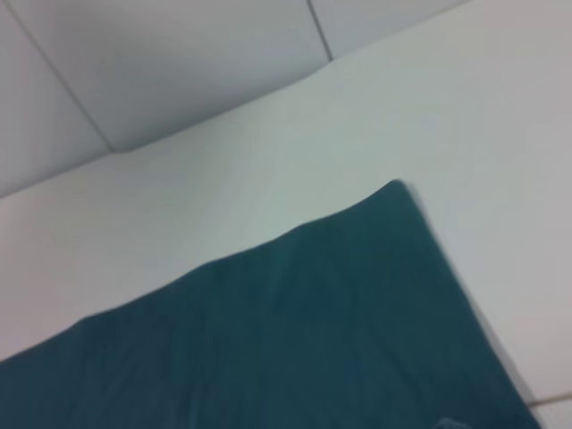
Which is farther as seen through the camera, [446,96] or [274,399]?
[446,96]

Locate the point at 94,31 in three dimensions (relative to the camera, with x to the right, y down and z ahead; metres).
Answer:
(-0.274, -0.257, 0.760)

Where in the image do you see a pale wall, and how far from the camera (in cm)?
[161, 63], 79.0 cm

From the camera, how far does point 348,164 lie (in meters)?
0.569

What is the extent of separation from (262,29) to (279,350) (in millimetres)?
504

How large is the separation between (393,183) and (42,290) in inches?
16.92

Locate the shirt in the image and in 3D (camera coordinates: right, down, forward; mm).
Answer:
[295, 331], at (3, 89, 421)

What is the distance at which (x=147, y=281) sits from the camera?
56.5cm

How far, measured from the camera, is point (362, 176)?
54.1 cm

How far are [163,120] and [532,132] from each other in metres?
0.560

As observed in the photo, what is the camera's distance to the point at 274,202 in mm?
574

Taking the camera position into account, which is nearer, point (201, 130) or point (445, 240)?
point (445, 240)

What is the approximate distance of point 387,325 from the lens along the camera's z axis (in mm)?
388

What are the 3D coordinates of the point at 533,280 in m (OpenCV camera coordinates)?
(0.162, 0.043, 0.366)

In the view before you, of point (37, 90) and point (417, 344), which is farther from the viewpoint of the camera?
point (37, 90)

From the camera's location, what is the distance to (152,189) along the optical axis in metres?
0.726

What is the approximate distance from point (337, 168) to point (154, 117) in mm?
396

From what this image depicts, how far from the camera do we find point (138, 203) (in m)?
0.712

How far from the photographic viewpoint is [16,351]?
1.868 feet
